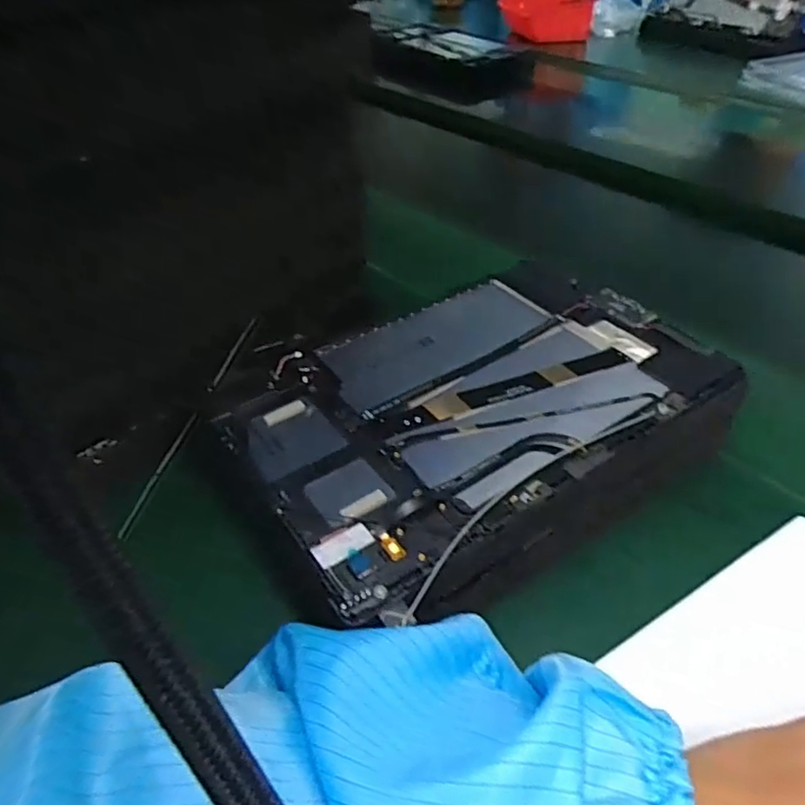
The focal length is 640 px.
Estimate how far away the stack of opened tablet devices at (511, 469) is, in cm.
32.3
